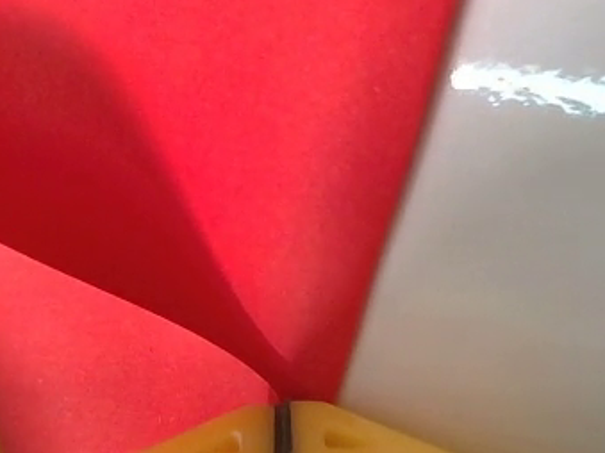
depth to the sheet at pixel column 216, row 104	3.7 inches
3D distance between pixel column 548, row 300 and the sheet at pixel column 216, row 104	1.9 inches
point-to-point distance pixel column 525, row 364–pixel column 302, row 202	1.3 inches
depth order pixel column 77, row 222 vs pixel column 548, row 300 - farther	pixel column 77, row 222
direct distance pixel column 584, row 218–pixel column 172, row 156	2.1 inches
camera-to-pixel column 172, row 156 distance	3.9 inches
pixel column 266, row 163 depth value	3.6 inches
